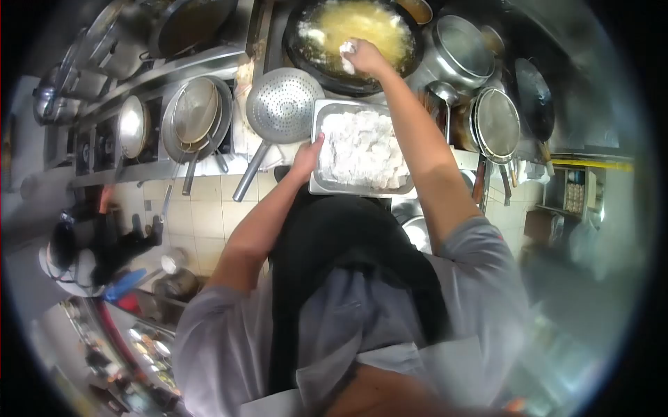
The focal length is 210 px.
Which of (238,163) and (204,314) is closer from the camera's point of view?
(204,314)

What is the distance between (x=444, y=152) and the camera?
34.4cm

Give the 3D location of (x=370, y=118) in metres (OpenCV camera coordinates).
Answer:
(0.138, -0.243, 0.603)

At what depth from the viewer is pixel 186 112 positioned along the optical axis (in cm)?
65.1

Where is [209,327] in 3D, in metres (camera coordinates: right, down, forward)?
(-0.133, 0.149, 0.188)

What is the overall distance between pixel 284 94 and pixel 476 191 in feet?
2.29

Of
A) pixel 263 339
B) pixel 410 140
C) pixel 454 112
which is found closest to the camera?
pixel 263 339

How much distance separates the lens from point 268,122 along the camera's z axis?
0.67m

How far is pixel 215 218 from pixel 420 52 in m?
1.62

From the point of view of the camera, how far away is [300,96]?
67.1cm

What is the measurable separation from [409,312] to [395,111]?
1.215ft

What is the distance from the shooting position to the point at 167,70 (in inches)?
24.96

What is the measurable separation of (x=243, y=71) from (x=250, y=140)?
299mm

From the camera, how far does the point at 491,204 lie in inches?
61.51

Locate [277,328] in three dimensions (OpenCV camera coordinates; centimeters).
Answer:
(-5.0, 13.7, 19.3)

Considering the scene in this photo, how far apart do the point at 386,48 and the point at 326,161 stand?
0.42m

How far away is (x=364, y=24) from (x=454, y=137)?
0.52m

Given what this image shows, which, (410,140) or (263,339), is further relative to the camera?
(410,140)

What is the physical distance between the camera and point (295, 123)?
0.69 metres

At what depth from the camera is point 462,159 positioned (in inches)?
28.42

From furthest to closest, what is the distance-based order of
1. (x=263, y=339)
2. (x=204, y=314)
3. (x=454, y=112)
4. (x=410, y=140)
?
1. (x=454, y=112)
2. (x=410, y=140)
3. (x=204, y=314)
4. (x=263, y=339)

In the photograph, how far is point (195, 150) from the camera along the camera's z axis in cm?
63.7

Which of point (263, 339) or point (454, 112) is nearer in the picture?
point (263, 339)
